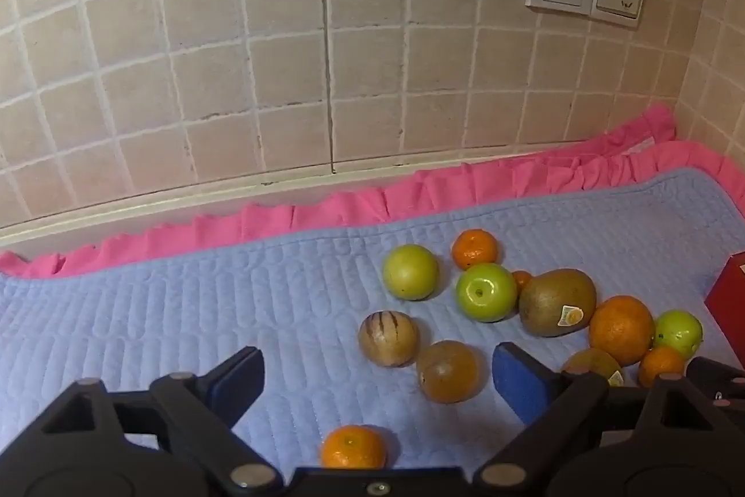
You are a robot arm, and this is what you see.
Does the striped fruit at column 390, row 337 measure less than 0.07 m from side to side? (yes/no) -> Yes
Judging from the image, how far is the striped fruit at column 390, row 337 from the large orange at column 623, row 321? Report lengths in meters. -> 0.183 m
